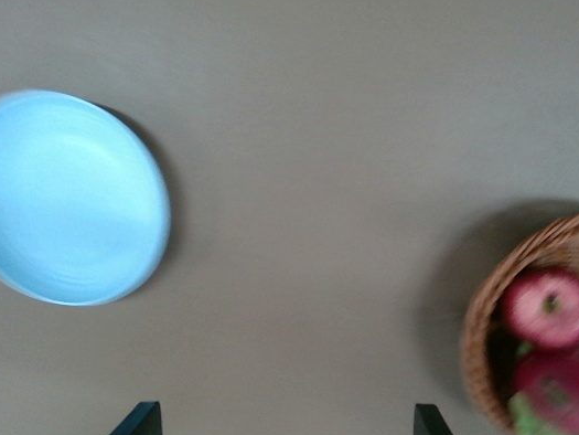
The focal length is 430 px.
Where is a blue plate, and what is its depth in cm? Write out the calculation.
Pixel: (64, 201)
Edges: (63, 94), (63, 304)
Apparent span = 304 - 94 = 210 px
Real span ≈ 19.8 cm
Distance = focal length * real span / apparent span = 430 * 19.8 / 210 = 40.5 cm
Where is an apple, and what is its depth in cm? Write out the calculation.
Pixel: (549, 306)
Edges: (530, 341), (569, 271)
Apparent span = sqrt((569 - 530)^2 + (341 - 271)^2) = 80 px
Real span ≈ 6.8 cm
Distance = focal length * real span / apparent span = 430 * 6.8 / 80 = 36.5 cm
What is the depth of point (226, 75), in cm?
38.5
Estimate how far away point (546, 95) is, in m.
0.389
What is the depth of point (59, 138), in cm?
39.4
